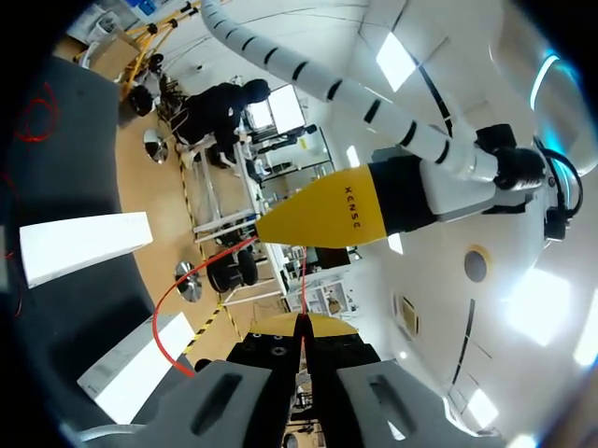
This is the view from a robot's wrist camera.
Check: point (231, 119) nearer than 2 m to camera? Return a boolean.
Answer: True
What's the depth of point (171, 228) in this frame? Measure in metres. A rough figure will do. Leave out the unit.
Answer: 1.5
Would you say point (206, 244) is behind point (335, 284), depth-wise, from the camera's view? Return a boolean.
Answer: False
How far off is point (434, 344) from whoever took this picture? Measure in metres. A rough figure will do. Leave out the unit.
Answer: 2.4
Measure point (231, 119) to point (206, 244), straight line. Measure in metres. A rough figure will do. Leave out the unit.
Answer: 1.4
